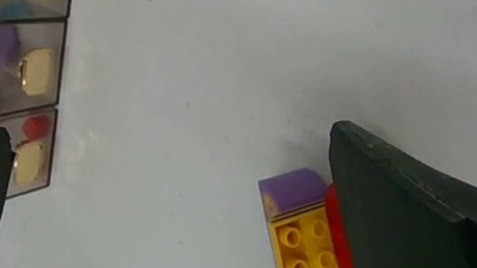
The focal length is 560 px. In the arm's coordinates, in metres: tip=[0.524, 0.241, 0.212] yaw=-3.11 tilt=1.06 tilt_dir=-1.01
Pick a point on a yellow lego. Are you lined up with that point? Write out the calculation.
Yellow lego: at (300, 236)
Going straight down, the gripper lands at: (413, 92)
Gap right in the image ≈ -0.040 m
Gap up in the image ≈ -0.071 m
Image right, in the arm's axes = (cos(yaw), sin(yaw)) = (cos(-3.11), sin(-3.11)) = (-1.000, -0.032)
Image up, in the arm's axes = (-sin(yaw), cos(yaw)) = (0.032, -1.000)
Move = gap right * image right + gap up * image up = -0.040 * (-1.000, -0.032) + (-0.071) * (0.032, -1.000) = (0.038, 0.072) m
Target = tip + move = (0.524, 0.241) + (0.038, 0.072) = (0.562, 0.313) m
Distance to move = sqrt(0.038^2 + 0.072^2) = 0.081 m
Lined up (within 0.02 m)? 0.081 >= 0.02, so no
